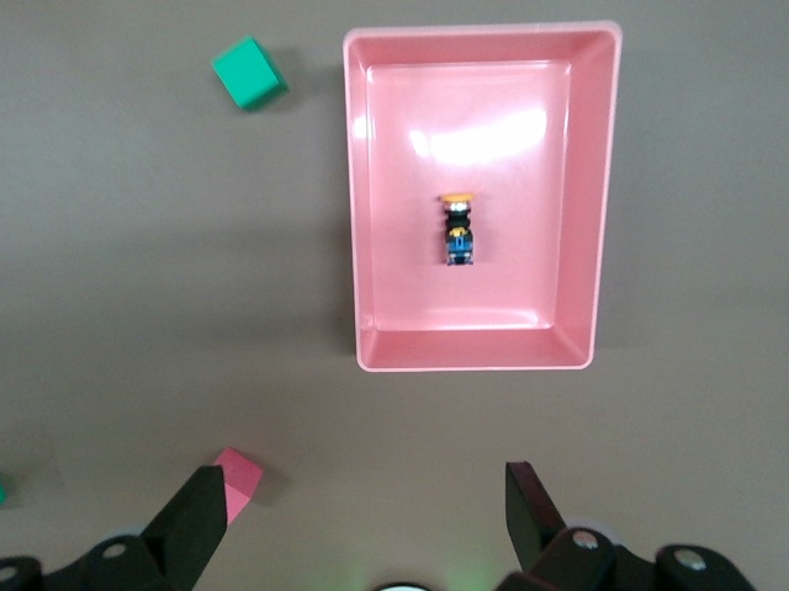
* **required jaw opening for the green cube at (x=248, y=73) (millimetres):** 53
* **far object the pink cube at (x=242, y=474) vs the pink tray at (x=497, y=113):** pink cube
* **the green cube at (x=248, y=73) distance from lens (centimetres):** 46.9
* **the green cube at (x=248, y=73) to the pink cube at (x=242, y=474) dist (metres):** 0.476
